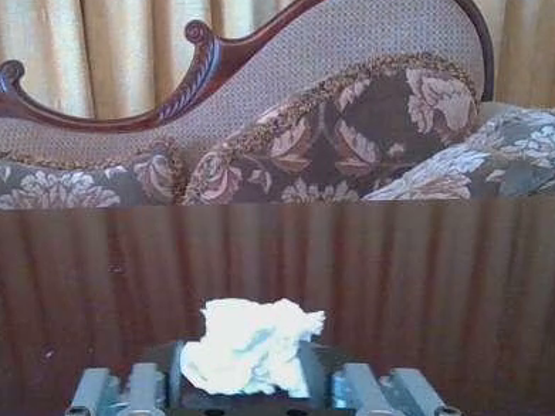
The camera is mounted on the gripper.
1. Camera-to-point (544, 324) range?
about 0.29 m
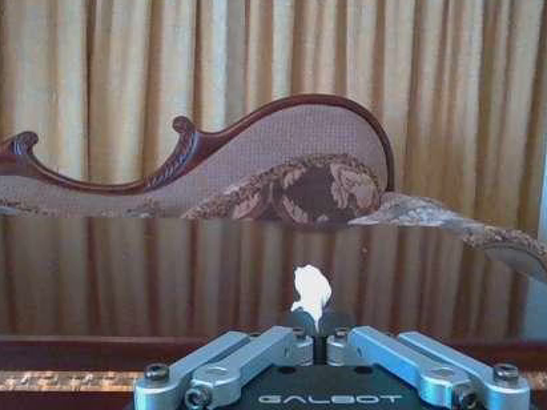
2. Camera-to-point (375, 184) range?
about 1.78 m
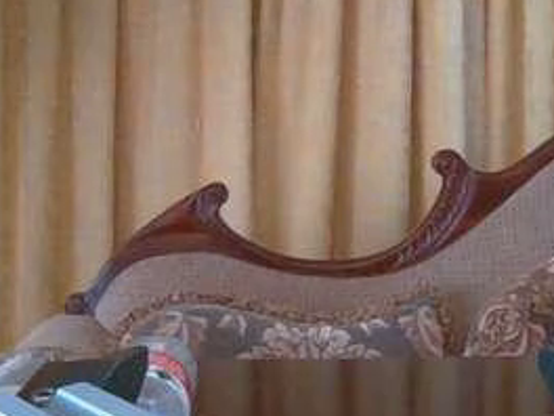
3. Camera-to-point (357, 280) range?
about 1.93 m
